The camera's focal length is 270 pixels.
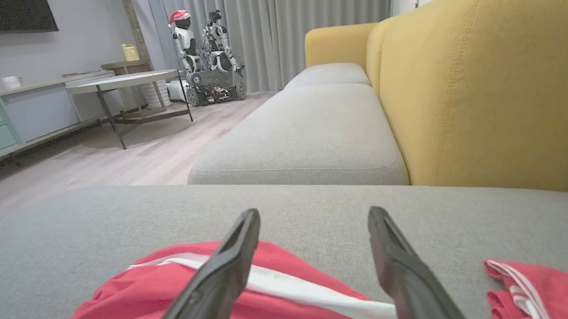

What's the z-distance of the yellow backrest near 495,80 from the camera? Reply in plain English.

Somewhere near 0.42 m.

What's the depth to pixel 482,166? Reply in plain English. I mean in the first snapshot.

0.48 m from the camera.

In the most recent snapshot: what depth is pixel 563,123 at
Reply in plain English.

Roughly 0.42 m from the viewpoint.

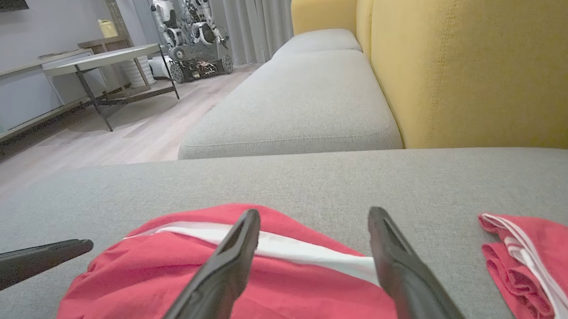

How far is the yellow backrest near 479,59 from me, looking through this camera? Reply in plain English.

The yellow backrest near 479,59 sits about 0.43 m away.

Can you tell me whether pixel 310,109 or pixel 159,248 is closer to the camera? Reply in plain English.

Pixel 159,248 is closer.

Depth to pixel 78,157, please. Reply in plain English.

1.73 m or so.

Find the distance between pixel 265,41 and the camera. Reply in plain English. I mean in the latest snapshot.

Somewhere near 3.75 m.

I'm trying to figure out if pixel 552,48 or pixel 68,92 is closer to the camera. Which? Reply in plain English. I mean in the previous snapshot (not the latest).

Pixel 552,48 is closer.

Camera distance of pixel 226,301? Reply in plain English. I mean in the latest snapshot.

Somewhere near 0.07 m.

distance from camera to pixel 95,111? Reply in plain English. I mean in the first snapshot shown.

Approximately 2.61 m.

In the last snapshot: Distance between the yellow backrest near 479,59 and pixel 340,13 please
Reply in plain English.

About 2.50 m apart.

